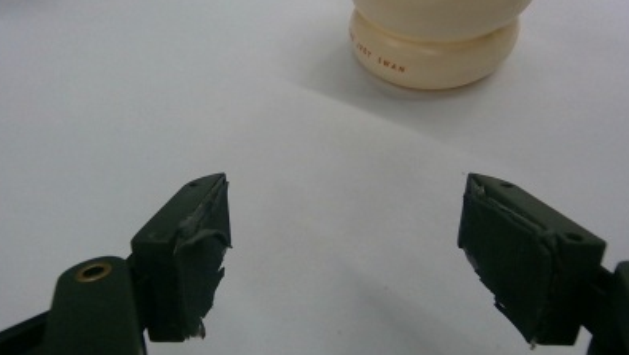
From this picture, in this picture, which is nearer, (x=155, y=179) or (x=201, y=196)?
(x=201, y=196)

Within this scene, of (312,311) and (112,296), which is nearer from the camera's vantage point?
(112,296)

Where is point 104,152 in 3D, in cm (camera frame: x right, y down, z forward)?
(-13.1, -1.6, 21.4)

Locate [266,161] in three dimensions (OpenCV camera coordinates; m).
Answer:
(-0.027, -0.009, 0.196)

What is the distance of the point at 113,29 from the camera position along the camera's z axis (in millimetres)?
303

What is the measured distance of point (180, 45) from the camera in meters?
0.276

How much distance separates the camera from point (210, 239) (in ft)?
0.266

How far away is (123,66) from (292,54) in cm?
13.3

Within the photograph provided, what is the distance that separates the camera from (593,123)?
18.8 centimetres

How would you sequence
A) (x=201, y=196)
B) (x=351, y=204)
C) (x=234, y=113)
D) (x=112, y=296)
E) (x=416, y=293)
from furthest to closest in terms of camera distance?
(x=234, y=113)
(x=351, y=204)
(x=416, y=293)
(x=201, y=196)
(x=112, y=296)

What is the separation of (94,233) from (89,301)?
14.4cm

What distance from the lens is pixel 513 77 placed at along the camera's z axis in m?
0.216

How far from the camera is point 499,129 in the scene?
19.2 centimetres

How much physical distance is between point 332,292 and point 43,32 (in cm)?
35.3

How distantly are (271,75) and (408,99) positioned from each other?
9.5cm

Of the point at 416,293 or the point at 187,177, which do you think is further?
the point at 187,177

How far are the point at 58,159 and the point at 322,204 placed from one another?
17.0 cm

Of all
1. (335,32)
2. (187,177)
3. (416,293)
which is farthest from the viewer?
(335,32)

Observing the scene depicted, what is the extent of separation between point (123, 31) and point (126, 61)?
49 millimetres

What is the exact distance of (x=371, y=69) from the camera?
21.3 centimetres

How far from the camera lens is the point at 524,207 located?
0.078 metres

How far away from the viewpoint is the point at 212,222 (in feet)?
0.280

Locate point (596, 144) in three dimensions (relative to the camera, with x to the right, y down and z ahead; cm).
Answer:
(14.7, -1.7, 18.0)
